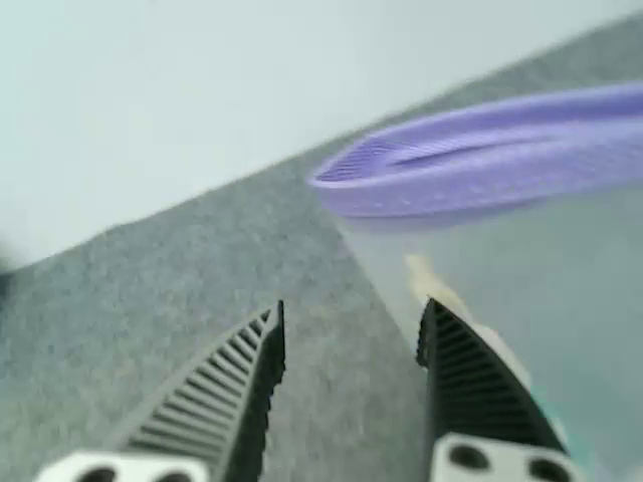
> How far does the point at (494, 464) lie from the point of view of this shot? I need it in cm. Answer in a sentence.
The depth of the point at (494, 464) is 7.3cm.
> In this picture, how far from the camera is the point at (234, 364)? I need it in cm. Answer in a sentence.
The range from the camera to the point at (234, 364) is 10.1cm.
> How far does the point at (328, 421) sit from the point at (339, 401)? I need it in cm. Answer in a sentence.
The vector from the point at (339, 401) to the point at (328, 421) has a length of 1.4cm.
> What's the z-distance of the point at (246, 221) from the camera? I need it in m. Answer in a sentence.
In camera coordinates, the point at (246, 221) has a depth of 0.437m.
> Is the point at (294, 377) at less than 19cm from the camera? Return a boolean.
false
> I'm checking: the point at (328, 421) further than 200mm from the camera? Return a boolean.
true
